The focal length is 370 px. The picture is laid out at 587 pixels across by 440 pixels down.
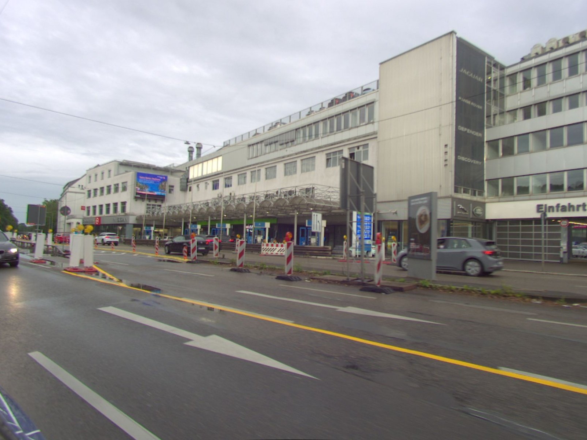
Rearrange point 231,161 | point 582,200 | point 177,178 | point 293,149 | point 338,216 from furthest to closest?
point 177,178
point 231,161
point 293,149
point 338,216
point 582,200

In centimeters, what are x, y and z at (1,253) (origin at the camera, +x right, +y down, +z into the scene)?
(-1132, 128, 1415)

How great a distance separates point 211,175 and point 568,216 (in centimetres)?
5325

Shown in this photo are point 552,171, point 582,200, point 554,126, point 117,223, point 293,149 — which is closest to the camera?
point 582,200

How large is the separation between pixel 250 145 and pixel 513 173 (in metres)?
36.6

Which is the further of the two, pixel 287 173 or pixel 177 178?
pixel 177 178

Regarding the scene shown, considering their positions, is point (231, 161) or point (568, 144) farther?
point (231, 161)

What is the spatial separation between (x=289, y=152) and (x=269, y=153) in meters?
4.55

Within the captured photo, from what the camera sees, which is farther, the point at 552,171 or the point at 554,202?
the point at 552,171

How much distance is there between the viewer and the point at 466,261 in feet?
47.3

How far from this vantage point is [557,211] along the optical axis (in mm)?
28820

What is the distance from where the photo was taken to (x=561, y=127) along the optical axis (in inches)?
1171

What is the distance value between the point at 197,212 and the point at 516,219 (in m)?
36.2

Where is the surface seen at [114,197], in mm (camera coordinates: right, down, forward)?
(-36859, -4583, 75090)

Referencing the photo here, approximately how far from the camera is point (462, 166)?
3160cm

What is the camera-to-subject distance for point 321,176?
43.7 meters

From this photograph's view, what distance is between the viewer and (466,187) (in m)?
32.5

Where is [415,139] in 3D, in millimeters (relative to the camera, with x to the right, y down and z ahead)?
(11142, -7173, 33401)

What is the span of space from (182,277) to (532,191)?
30554 millimetres

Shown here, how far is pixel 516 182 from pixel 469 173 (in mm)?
3904

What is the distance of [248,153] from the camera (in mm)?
57857

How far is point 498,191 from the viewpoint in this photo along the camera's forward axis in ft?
108

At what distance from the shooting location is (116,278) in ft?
34.8
